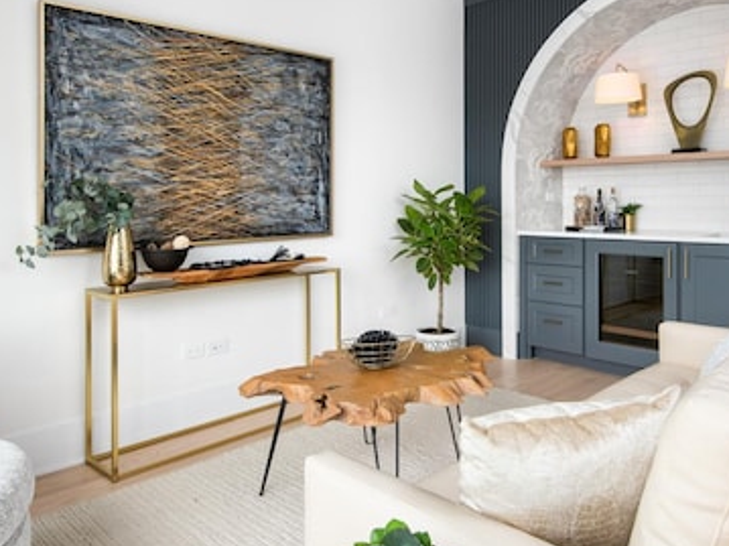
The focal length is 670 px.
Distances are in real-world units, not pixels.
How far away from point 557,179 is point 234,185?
257cm

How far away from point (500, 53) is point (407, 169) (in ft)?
3.62

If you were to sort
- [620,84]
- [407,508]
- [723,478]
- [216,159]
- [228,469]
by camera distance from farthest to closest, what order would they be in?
[620,84] > [216,159] > [228,469] > [407,508] > [723,478]

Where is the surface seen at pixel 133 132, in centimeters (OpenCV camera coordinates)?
(-106, -65, 317)

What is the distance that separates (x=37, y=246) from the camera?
9.58 ft

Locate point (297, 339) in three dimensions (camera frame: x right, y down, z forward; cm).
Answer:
(-37, 37, 391)

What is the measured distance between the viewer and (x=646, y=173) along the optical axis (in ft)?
14.7

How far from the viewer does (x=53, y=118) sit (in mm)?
2924

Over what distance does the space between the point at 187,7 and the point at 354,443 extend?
7.43 ft

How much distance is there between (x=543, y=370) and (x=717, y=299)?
1.21 m

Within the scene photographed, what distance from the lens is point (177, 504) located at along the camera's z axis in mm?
2642

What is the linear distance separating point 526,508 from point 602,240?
338 cm

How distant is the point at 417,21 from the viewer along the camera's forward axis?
4464 mm

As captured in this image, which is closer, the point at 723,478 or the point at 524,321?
the point at 723,478

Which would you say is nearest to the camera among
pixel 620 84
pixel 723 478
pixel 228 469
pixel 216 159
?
pixel 723 478

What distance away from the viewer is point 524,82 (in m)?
4.46

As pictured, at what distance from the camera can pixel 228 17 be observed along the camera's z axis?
348 centimetres

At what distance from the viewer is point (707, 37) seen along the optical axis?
13.3 ft

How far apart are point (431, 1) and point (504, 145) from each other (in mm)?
1139

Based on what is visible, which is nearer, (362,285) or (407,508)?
(407,508)

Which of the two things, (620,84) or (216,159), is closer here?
(216,159)

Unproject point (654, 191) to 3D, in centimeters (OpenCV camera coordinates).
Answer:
(203, -57, 445)

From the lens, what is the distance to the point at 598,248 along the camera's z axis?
4170 millimetres
